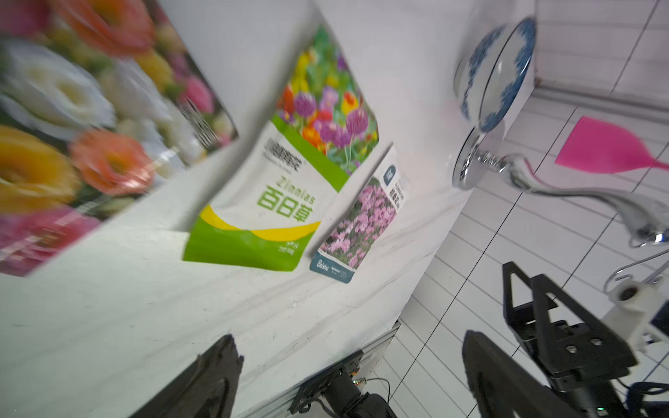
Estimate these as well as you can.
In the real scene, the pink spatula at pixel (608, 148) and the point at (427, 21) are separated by 36.9 cm, point to point.
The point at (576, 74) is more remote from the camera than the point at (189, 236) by 31.5 cm.
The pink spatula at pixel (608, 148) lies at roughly 36.3 cm from the camera.
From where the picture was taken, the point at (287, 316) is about 31.6 cm away.
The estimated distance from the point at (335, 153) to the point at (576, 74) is 59.8 cm.
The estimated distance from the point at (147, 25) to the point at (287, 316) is 30.0 cm.
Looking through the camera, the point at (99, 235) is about 13.3 cm away.
